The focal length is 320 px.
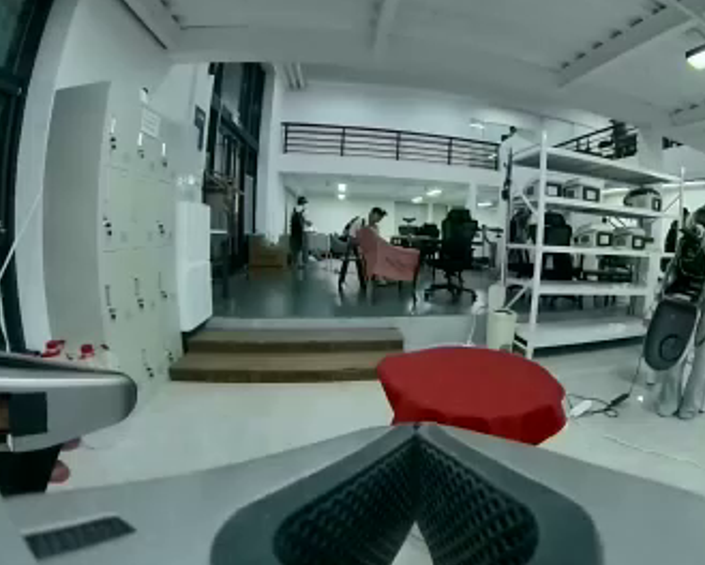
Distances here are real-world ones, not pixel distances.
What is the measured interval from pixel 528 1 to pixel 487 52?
0.809 meters

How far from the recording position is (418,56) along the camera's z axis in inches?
96.75

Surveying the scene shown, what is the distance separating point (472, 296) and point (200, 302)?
2.921 m

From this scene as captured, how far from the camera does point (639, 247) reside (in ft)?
8.032

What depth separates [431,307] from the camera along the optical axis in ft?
10.591

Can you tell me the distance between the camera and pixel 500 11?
181.8cm

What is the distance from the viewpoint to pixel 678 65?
64.68 inches

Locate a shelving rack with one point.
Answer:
(581, 268)

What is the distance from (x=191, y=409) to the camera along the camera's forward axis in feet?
6.007

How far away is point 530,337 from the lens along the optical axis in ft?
7.732

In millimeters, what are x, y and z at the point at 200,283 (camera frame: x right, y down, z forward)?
(-1245, 12, 2616)

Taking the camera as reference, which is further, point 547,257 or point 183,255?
point 547,257

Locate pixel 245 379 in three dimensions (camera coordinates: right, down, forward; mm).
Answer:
(-751, 666, 2209)

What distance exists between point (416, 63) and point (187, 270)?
2.552 metres

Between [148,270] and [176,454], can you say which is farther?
[148,270]

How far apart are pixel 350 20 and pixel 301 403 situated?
2.857 meters

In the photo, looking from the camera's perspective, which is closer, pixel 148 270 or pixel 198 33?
pixel 148 270

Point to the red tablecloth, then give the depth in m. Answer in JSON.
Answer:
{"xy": [472, 392], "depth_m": 0.746}

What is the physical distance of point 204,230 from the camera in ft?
8.921
